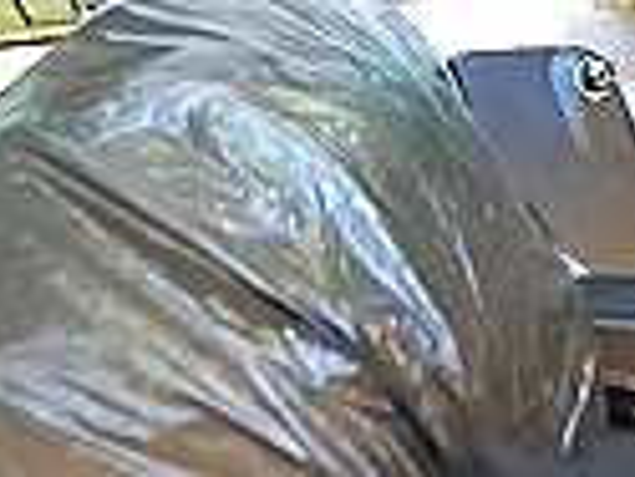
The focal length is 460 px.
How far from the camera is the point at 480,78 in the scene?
53.9cm

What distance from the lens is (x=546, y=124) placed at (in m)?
0.554

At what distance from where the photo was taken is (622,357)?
20.4 centimetres

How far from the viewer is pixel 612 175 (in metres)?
0.568

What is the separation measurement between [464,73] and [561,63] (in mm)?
148

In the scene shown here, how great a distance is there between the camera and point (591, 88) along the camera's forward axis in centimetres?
57.2

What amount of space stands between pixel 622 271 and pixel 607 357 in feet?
1.241

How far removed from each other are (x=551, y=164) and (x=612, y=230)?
0.114 meters

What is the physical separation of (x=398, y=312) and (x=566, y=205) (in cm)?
50.3

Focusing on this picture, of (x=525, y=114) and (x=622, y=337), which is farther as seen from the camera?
(x=525, y=114)

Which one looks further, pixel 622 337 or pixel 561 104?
pixel 561 104

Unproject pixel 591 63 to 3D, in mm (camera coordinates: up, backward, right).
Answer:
(220, -567, 344)

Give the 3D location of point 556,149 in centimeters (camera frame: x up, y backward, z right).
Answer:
(10.8, -55.1, 29.0)

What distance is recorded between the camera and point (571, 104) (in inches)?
22.30

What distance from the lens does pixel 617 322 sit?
8.08 inches

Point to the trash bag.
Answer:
(220, 230)

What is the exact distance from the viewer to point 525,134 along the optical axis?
0.545 meters
